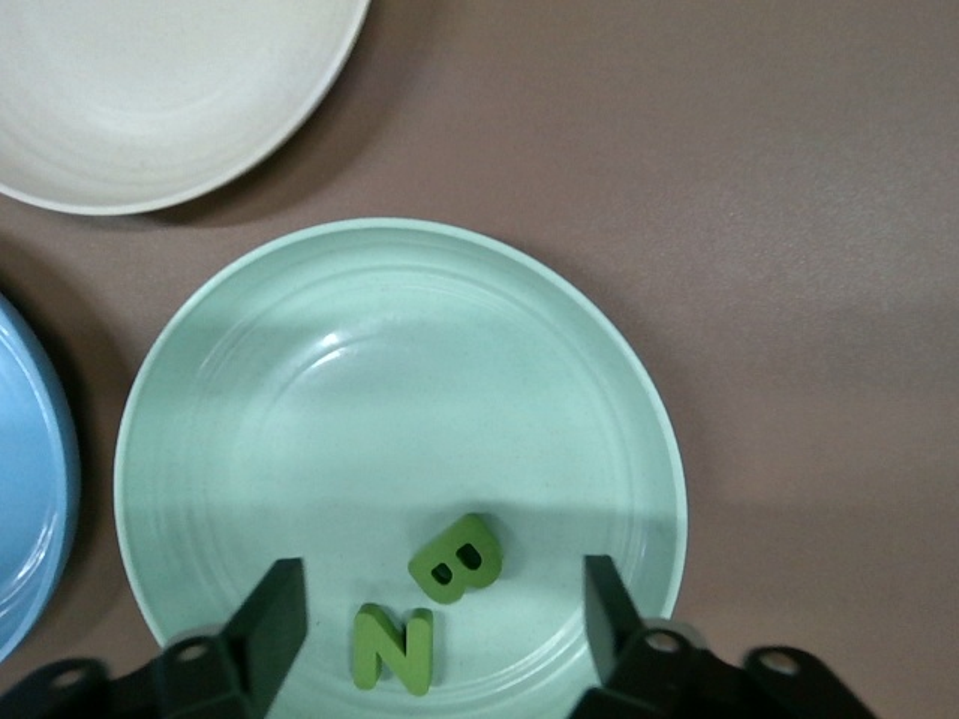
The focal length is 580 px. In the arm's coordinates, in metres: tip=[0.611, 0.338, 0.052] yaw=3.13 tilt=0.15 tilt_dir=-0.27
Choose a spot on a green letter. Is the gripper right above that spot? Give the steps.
Green letter: pixel (465, 557)
Where the gripper would land: (470, 516)
Error right in the image ~ -0.002 m
Error up in the image ~ -0.017 m
Image right, in the arm's axes = (cos(yaw), sin(yaw)) = (cos(3.13), sin(3.13)) = (-1.000, 0.012)
Image up, in the arm's axes = (-sin(yaw), cos(yaw)) = (-0.012, -1.000)
Move = error right * image right + error up * image up = -0.002 * (-1.000, 0.012) + (-0.017) * (-0.012, -1.000) = (0.002, 0.017) m
Target = tip + move = (0.611, 0.338) + (0.002, 0.017) = (0.613, 0.355) m
Length of the move = sqrt(0.002**2 + 0.017**2) = 0.017 m
Lined up (within 0.02 m)? 0.017 < 0.02, so yes
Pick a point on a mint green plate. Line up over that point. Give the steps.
Mint green plate: pixel (378, 381)
Where the gripper would land: (470, 516)
Error right in the image ~ -0.035 m
Error up in the image ~ 0.049 m
Image right, in the arm's axes = (cos(yaw), sin(yaw)) = (cos(3.13), sin(3.13)) = (-1.000, 0.012)
Image up, in the arm's axes = (-sin(yaw), cos(yaw)) = (-0.012, -1.000)
Move = error right * image right + error up * image up = -0.035 * (-1.000, 0.012) + 0.049 * (-0.012, -1.000) = (0.034, -0.049) m
Target = tip + move = (0.611, 0.338) + (0.034, -0.049) = (0.645, 0.289) m
Length of the move = sqrt(0.034**2 + (-0.049)**2) = 0.060 m
Lined up before the move (within 0.02 m)? 0.060 >= 0.02, so no
